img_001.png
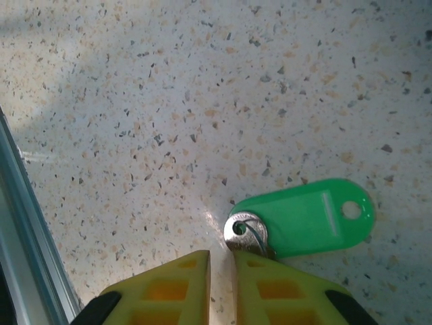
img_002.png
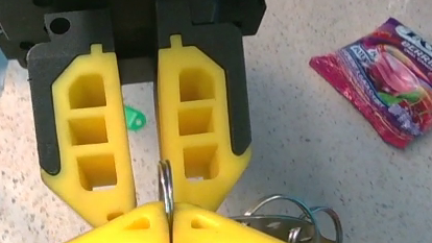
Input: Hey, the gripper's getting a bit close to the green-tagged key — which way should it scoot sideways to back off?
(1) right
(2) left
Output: 1
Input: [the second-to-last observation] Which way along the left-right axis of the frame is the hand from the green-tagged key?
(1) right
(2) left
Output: 2
